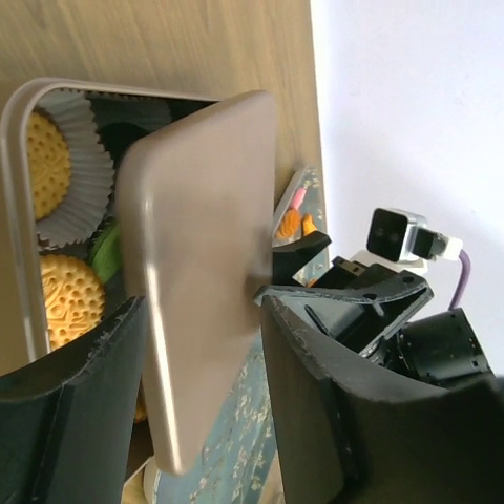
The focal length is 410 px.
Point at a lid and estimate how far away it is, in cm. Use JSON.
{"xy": [195, 183], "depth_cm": 18.8}
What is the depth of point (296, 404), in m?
0.095
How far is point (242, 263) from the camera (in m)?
0.261
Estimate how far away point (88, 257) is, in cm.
19.9
